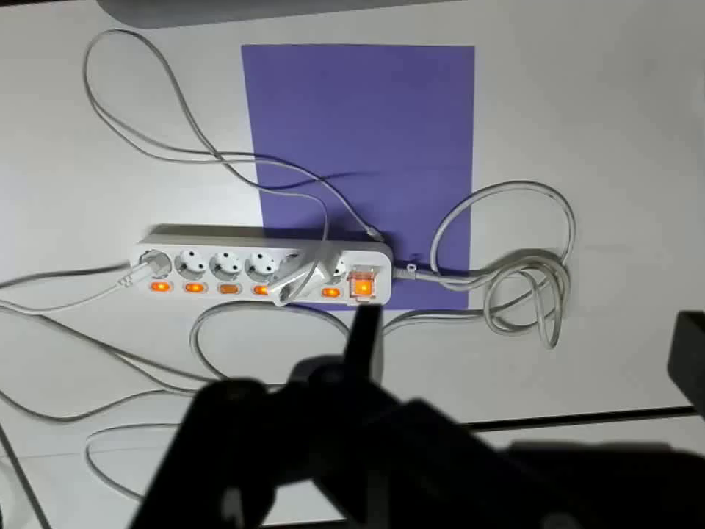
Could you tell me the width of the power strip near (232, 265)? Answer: 3.1 inches
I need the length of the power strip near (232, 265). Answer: 12.2 inches
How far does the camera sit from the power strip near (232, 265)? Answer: 26.1 inches
